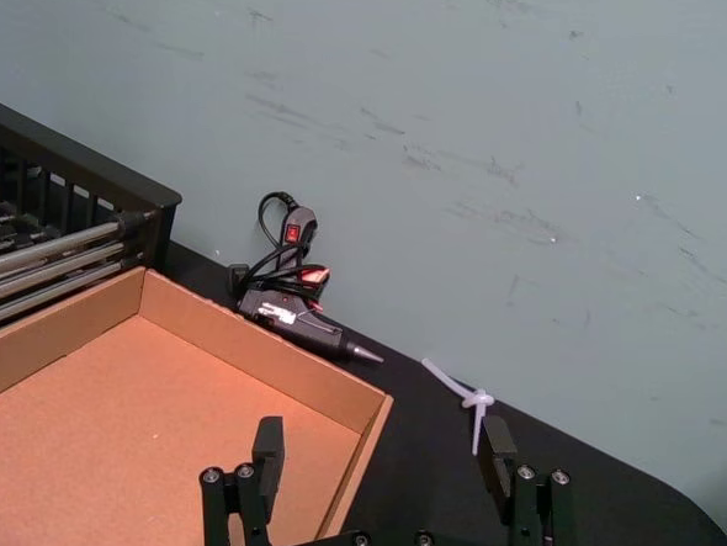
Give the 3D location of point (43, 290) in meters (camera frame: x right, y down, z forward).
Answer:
(-0.184, 0.010, 0.277)

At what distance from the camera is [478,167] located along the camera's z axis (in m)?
0.363

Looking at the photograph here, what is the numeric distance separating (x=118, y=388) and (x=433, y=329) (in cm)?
24.5

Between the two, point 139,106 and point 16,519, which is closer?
point 16,519

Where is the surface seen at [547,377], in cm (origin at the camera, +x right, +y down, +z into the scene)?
(15.4, 8.8, 40.1)

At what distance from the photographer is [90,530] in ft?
0.717

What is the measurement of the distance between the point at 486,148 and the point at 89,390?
12.14 inches

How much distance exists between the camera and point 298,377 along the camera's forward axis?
1.094 feet

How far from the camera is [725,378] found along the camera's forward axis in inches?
14.09

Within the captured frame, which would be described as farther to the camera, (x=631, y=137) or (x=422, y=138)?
(x=422, y=138)

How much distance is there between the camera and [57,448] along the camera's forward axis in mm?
248

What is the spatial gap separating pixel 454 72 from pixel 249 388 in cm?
26.5

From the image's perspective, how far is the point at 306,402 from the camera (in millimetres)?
338

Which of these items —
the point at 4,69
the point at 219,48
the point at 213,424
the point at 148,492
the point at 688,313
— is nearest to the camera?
the point at 148,492

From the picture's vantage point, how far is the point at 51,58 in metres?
0.455

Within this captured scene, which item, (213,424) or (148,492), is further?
(213,424)

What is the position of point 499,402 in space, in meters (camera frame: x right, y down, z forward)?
(0.119, 0.113, 0.419)

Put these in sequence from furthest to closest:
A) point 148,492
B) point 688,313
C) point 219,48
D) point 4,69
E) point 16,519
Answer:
point 4,69 → point 219,48 → point 688,313 → point 148,492 → point 16,519

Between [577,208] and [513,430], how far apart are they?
184mm

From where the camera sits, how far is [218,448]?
0.283 m

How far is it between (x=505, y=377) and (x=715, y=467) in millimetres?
178

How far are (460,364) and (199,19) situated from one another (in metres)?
0.360

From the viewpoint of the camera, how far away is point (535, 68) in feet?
1.082
